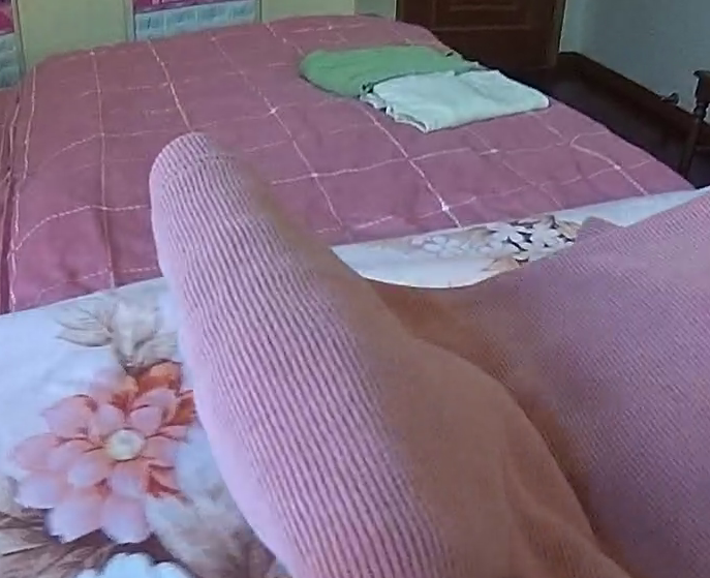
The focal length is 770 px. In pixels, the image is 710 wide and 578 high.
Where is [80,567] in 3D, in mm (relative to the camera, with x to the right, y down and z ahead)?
(-95, 91, 238)

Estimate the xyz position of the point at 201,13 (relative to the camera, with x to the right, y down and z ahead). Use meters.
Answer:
(-0.472, -0.845, 2.216)

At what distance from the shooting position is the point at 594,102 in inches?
115.36

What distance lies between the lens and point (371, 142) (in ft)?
3.86

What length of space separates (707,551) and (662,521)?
1.6cm

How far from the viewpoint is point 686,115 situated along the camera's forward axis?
270.1cm

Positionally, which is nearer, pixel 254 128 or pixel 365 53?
pixel 254 128

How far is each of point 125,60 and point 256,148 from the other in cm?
62.5

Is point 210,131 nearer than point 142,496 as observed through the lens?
No

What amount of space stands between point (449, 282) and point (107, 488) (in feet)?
0.64

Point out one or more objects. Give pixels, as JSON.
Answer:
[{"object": "pink garment", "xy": [546, 419]}]

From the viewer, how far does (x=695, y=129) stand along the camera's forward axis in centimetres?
223.9

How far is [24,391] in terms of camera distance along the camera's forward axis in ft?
1.03

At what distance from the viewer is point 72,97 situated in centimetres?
139.0

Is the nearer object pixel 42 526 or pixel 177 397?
pixel 42 526

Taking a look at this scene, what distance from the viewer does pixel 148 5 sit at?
83.98 inches

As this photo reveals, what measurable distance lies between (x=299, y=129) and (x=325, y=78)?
0.742 ft

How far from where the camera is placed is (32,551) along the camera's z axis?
24.2 cm
